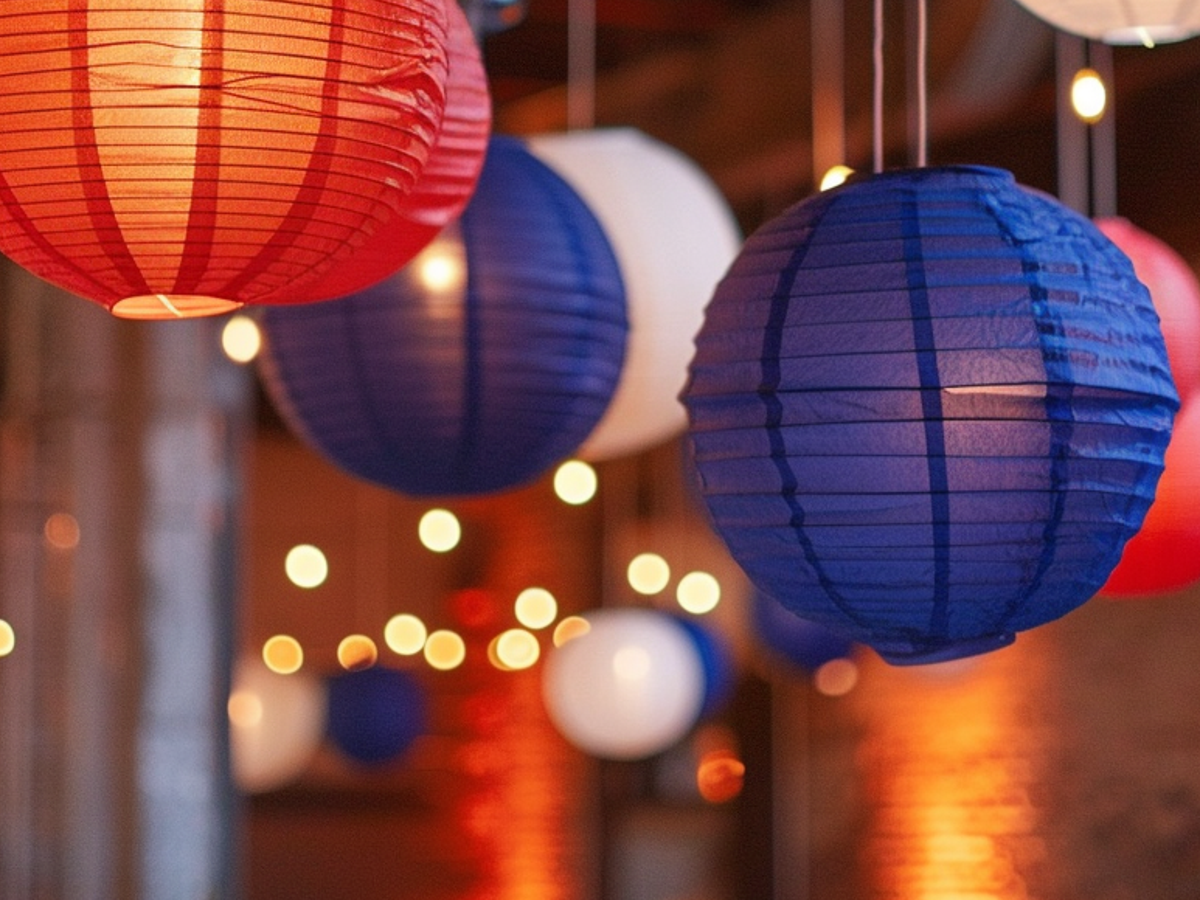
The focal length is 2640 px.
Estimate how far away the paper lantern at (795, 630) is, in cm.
851.6
